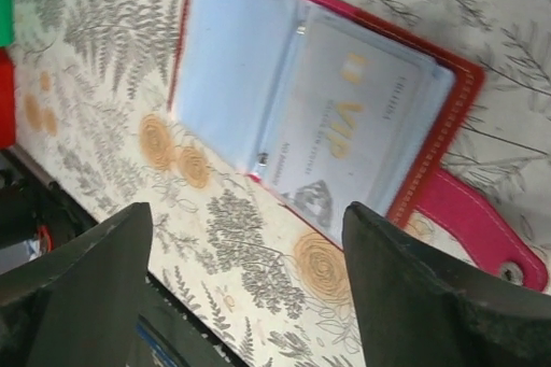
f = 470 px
- Estimate the distance from the fingertips to the pale grey VIP credit card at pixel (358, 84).
- 7.5 cm
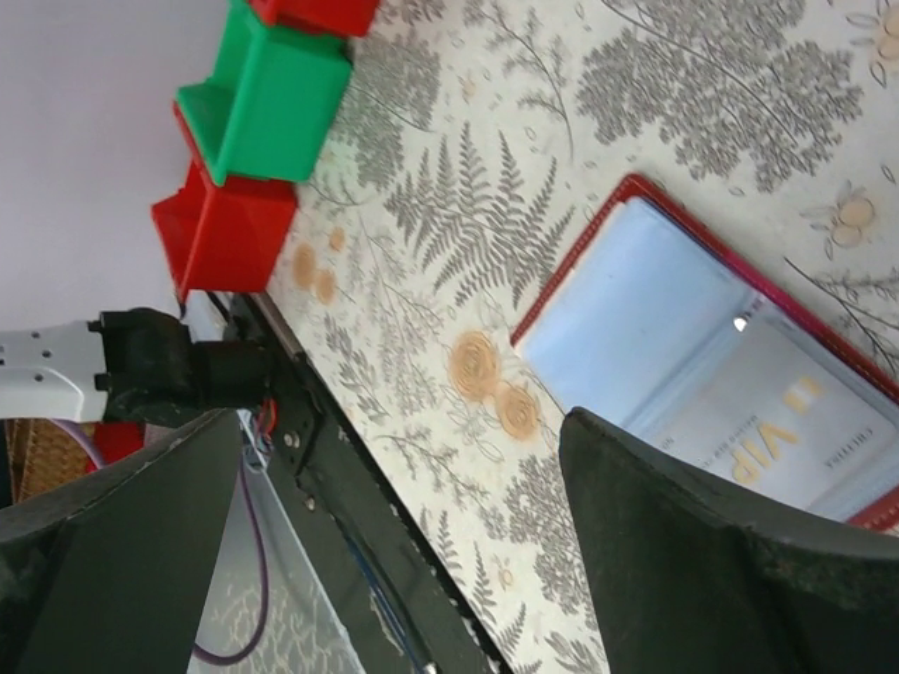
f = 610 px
- Estimate the distance from the fingertips to the pale grey VIP credit card.
- 14.7 cm
